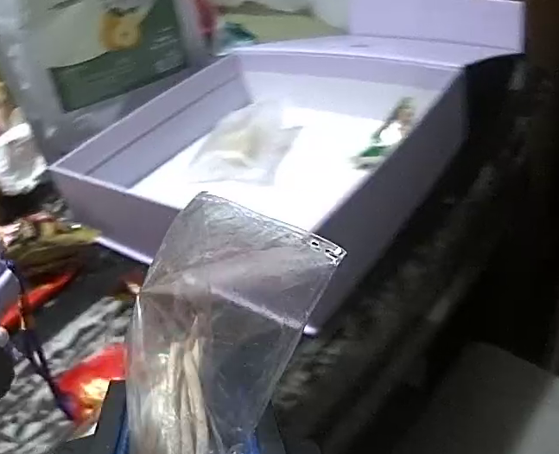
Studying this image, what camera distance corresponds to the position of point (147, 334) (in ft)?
0.365

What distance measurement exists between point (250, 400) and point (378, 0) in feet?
1.960

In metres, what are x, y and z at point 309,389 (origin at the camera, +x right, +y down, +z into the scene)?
(0.016, 0.079, 0.254)

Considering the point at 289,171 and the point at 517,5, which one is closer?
the point at 289,171

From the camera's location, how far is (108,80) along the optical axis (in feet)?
1.417

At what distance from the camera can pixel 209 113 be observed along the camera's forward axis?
18.60 inches

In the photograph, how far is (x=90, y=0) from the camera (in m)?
0.396

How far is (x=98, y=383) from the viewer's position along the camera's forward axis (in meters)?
0.228

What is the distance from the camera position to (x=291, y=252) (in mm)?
115

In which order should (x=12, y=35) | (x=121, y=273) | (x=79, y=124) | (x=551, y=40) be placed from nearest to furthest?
1. (x=121, y=273)
2. (x=12, y=35)
3. (x=79, y=124)
4. (x=551, y=40)

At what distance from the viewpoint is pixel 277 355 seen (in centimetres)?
10.7

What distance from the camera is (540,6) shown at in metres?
0.521

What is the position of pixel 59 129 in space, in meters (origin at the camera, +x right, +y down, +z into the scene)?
(-0.191, -0.088, 0.434)

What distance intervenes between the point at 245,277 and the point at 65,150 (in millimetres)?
388

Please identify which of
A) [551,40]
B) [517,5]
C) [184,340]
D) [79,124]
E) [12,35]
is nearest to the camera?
[184,340]

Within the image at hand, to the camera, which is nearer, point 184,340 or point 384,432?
point 184,340

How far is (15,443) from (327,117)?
0.350 m

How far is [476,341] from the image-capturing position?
2.047ft

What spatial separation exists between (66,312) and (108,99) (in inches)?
8.09

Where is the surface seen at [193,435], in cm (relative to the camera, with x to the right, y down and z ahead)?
(-1.6, 4.1, 9.8)

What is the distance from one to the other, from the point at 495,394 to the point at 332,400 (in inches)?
12.87

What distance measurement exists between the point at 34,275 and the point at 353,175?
23.3 cm

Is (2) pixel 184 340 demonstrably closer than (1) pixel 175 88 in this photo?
Yes
